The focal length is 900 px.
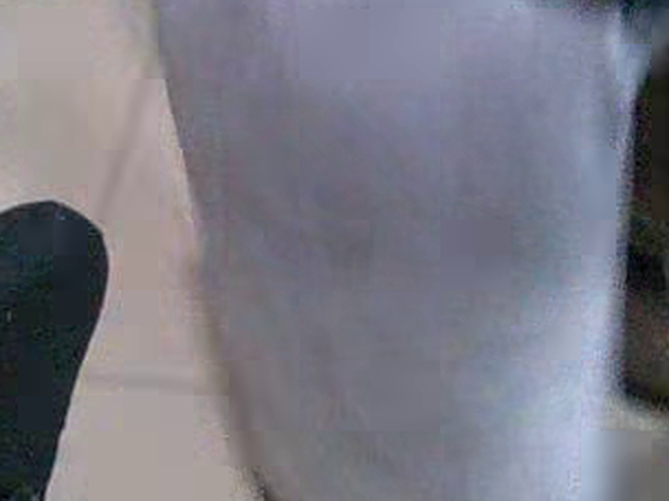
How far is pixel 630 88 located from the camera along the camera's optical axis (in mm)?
341

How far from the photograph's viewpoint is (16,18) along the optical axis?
2.857 feet

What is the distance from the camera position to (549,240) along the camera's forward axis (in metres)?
0.384

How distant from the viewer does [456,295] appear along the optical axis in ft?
1.375

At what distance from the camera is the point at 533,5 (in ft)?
1.108

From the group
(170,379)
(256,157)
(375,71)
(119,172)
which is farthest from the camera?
(119,172)

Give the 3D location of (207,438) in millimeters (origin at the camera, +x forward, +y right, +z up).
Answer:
(639, -89, -132)

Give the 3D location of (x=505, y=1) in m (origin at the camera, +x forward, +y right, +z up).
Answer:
(0.342, 0.066, 0.096)

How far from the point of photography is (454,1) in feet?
1.152

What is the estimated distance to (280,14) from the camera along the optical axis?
0.390m

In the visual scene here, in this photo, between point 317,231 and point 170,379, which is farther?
point 170,379

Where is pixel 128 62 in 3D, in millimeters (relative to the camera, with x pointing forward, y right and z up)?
(849, -198, 181)

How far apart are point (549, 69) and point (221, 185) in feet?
0.627

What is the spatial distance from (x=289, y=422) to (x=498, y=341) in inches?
6.50

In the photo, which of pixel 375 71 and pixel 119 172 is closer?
pixel 375 71

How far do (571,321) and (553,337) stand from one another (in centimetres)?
1.2

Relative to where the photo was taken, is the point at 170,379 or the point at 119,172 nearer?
the point at 170,379

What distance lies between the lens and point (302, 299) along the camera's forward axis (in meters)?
0.471

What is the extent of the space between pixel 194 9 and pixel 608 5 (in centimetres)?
19.6

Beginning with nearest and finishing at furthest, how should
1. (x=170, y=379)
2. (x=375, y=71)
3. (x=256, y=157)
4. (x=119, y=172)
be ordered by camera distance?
(x=375, y=71)
(x=256, y=157)
(x=170, y=379)
(x=119, y=172)

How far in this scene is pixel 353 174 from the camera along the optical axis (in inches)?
16.10

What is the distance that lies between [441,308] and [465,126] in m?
0.096

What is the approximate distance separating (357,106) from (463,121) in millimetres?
48
